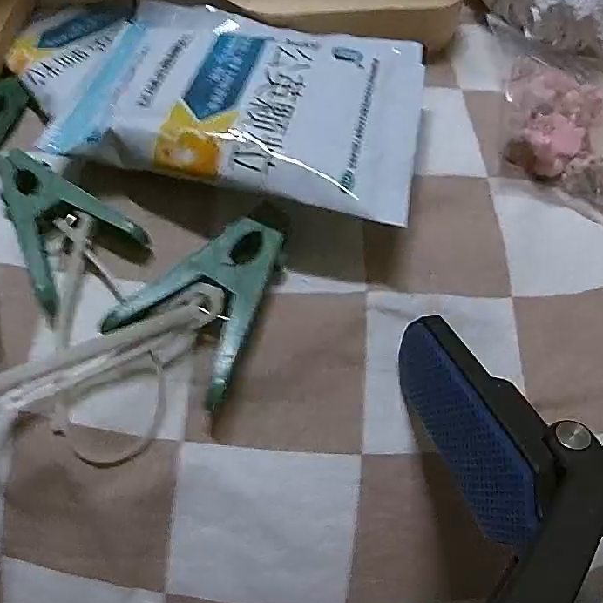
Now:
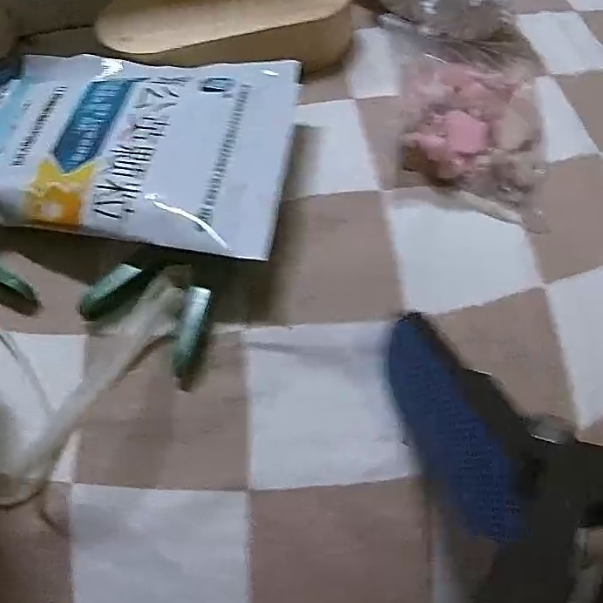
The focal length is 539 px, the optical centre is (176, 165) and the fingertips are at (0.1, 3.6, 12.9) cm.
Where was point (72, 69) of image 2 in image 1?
[193, 19]
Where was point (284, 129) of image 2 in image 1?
[415, 106]
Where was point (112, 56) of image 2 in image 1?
[236, 12]
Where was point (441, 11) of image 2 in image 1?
[546, 19]
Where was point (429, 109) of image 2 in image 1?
[536, 108]
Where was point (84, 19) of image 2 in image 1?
out of view
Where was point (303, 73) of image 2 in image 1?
[424, 57]
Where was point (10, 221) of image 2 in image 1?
[128, 164]
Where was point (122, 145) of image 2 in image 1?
[259, 99]
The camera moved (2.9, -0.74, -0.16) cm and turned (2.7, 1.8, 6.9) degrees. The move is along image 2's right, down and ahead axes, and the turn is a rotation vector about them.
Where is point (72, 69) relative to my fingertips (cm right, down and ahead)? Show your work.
In image 1: (193, 19)
Lens distortion: small
Corrected for the turn = (193, 19) rotated by (-2.7, -1.8, -6.9) degrees = (160, 46)
Disparity in x = 160 - 72 = 88 px
Pixels from centre = 160 - 176 = -16 px
Depth = (focal length × move right - pixels from centre × move ahead) / disparity = (539 × 2.9 - (-16) × (-0.16)) / 88 = (1563.1 - 2.56) / 88 = 1560.54 / 88 = 17.7 cm
Right of the camera = (x - centre x) × depth / focal length = (72 - 176) × 17.7 / 539 = -3.4 cm
Down from the camera = (y - centre y) × depth / focal length = (69 - 165) × 17.7 / 539 = -3.2 cm
From the fingertips = (right, down, depth) - fingertips = (-3.4, -3.2, 17.7) - (0.1, 3.6, 12.9) = (-3.5, -6.8, 4.8) cm
Between the fingers? no
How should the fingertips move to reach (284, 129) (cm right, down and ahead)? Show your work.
In image 1: (415, 106)
Lens distortion: too large to triangulate
Depth by eye ≈ 13.5 cm
Right of the camera = (x - centre x) × depth / focal length = (284 - 176) × 13.5 / 539 = 2.7 cm
Down from the camera = (y - centre y) × depth / focal length = (129 - 165) × 13.5 / 539 = -0.9 cm
From the fingertips = (right, down, depth) - fingertips = (2.7, -0.9, 13.5) - (0.1, 3.6, 12.9) = (2.6, -4.5, 0.6) cm
Between the fingers? no
